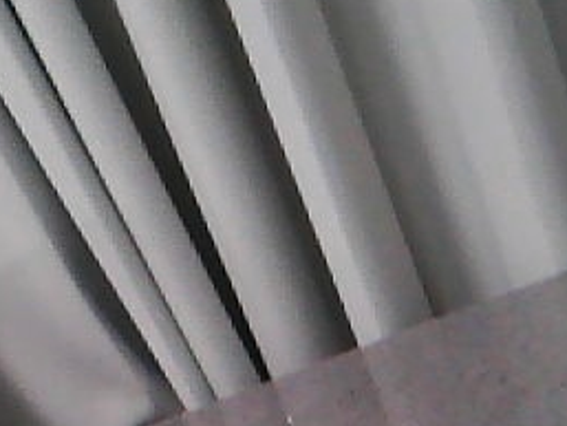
Q: Would you say the spot at (193, 374) lies more than 30cm from where the camera is?
A: Yep
Q: Measure the straight-line distance from the spot at (219, 131) to the spot at (373, 393).
A: 17.2cm
Q: 90cm — is the spot at (257, 213) closer than that to the camera?
A: Yep
Q: Estimate the camera's range to the spot at (219, 131).
A: 62.7cm
Q: how far away is the spot at (373, 393) from the camera in this shot
A: 58.1cm
Q: How far back from the lens is the spot at (497, 58)?
A: 64.2cm
Q: How far is the spot at (257, 213) to the spot at (60, 1)?
A: 16.5cm
